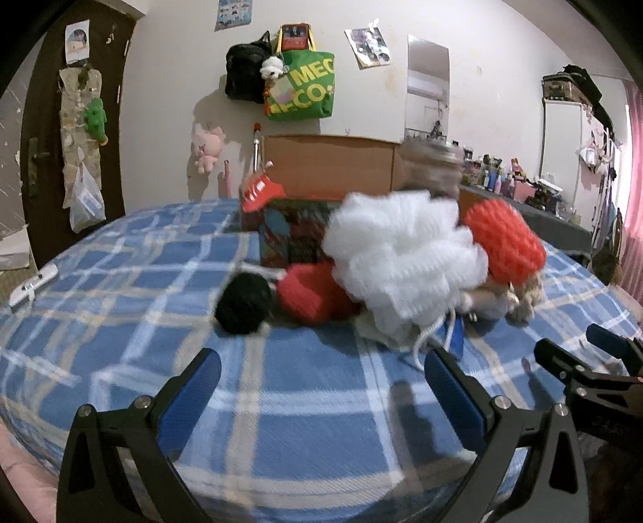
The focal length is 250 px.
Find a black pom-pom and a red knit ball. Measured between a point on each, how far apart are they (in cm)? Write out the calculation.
Black pom-pom: pixel (243, 304), depth ≈ 13.7 cm
Red knit ball: pixel (312, 296), depth ≈ 15.2 cm
Difference across the image ≈ 3.9 cm
Depth difference = 15.2 - 13.7 = 1.5 cm
Straight-line distance = sqrt(difference across the image^2 + depth difference^2) = sqrt(3.9^2 + 1.5^2) = 4.2 cm
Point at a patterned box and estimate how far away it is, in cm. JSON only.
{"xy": [295, 231], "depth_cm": 18.2}
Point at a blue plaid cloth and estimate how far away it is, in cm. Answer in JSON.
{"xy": [314, 410], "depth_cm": 10.5}
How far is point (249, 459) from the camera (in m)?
0.08
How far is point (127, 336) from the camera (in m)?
0.13
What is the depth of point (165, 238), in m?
0.28
